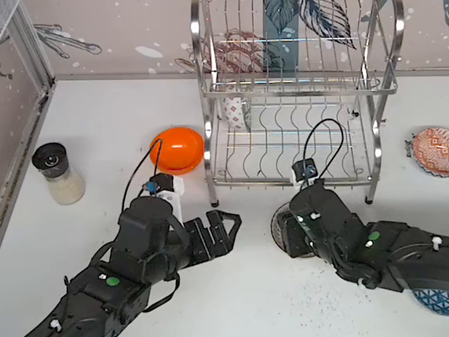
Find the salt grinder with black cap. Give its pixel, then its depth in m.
(52, 162), 0.942 m
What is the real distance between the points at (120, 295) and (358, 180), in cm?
53.8
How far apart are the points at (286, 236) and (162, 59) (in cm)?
64.9
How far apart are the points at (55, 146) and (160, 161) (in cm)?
20.2
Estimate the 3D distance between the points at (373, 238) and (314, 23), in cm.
66.6
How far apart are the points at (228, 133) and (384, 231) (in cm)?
51.0
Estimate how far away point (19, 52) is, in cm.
119.2
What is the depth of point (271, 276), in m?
0.91
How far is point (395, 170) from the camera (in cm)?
107.7
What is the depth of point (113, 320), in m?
0.58
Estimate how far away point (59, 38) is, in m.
1.21
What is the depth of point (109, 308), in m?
0.58
